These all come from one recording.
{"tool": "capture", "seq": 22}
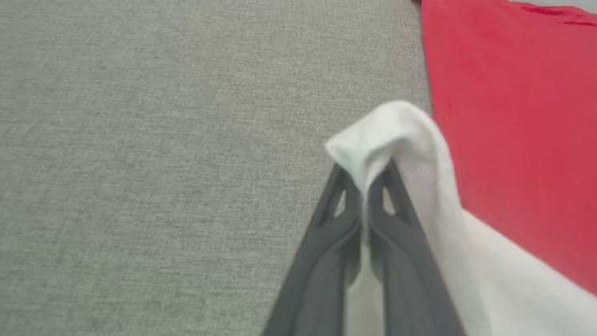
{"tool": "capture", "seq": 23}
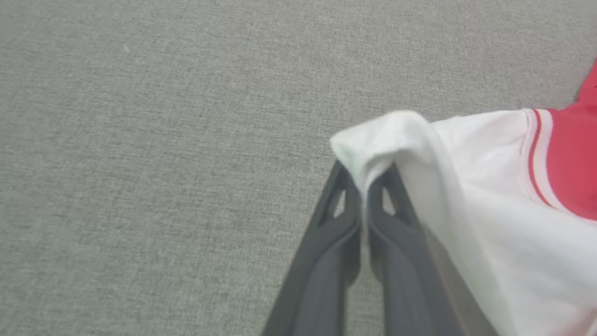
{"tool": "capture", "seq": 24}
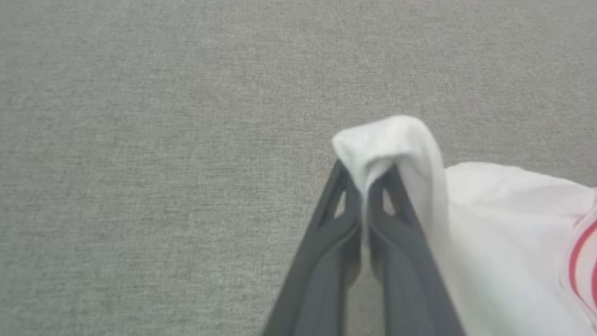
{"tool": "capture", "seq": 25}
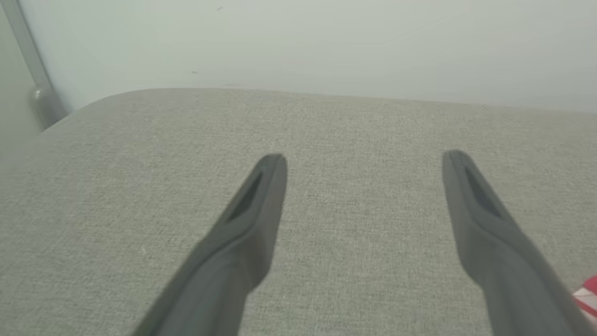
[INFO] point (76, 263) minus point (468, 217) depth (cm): 21
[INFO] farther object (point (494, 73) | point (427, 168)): point (494, 73)
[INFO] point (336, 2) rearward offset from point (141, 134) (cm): 17
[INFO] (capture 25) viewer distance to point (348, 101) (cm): 47
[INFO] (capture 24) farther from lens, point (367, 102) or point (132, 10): point (132, 10)
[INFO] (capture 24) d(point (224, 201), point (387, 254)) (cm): 14
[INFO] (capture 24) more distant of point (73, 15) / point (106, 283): point (73, 15)
